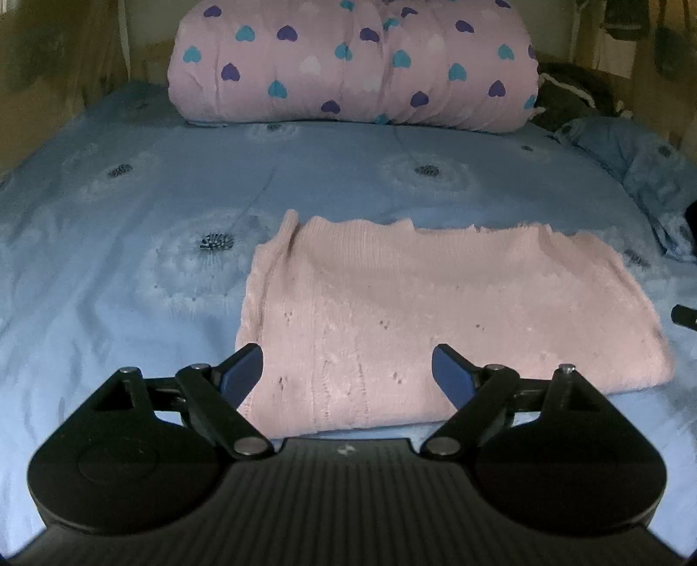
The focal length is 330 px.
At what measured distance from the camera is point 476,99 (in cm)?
61.0

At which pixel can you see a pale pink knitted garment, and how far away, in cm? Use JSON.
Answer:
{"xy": [418, 305], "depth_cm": 27.8}

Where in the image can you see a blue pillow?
[641, 174]

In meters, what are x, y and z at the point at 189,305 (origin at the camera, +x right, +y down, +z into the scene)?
(-0.153, 0.029, 0.287)

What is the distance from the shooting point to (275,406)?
0.647 ft

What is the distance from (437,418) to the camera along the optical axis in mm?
202

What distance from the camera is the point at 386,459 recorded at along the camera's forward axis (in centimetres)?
5.7

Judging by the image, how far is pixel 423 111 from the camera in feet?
2.125

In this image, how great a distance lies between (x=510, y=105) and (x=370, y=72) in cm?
33.1

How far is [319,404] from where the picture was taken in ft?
0.649

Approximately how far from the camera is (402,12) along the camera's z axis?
549mm

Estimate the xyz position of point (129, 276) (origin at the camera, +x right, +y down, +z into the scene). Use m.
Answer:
(-0.250, 0.001, 0.312)

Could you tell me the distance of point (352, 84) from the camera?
591 mm

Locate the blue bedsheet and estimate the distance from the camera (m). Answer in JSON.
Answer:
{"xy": [109, 270], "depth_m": 0.317}

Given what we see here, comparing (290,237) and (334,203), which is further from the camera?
(334,203)

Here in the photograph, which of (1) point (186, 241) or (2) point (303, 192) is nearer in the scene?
(1) point (186, 241)

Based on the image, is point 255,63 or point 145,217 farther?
point 255,63

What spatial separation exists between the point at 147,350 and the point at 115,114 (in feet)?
3.387

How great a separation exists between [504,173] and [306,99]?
0.427 meters

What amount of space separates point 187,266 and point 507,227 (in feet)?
1.338
